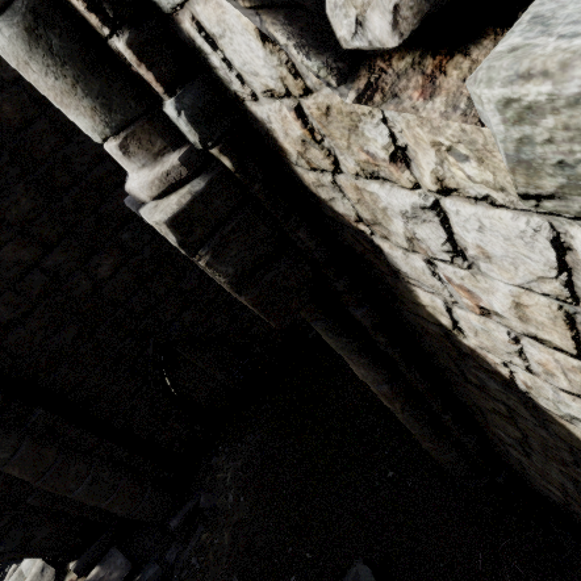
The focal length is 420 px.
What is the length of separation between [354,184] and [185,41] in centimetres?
106

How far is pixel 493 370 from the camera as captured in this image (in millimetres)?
2765

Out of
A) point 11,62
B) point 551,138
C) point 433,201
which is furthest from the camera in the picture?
point 11,62

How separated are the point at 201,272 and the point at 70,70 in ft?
19.5

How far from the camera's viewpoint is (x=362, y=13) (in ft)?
3.87

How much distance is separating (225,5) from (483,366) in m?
2.61

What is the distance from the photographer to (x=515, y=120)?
911 mm

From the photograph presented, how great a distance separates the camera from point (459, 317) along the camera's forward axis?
2444 mm

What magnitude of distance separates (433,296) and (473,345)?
47 cm

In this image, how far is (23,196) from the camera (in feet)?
20.5

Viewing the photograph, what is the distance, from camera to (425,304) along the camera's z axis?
2.71m

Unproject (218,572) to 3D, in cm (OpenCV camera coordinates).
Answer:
(-112, 451, 755)

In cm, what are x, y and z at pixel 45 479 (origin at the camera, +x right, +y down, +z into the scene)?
(-381, 289, 735)

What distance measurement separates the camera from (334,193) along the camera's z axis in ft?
7.30

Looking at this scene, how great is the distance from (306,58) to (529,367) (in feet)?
6.47

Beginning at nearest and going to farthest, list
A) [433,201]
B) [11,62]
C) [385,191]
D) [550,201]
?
[550,201] < [433,201] < [385,191] < [11,62]

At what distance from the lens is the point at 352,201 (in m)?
2.13

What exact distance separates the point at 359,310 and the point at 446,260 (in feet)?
4.62

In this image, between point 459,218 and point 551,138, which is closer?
point 551,138

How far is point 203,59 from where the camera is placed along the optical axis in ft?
6.47

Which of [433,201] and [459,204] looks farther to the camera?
[433,201]

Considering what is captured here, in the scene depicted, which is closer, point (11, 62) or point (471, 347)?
point (11, 62)

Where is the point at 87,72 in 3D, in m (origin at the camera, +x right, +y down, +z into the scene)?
(-1.05, -1.14, 2.15)
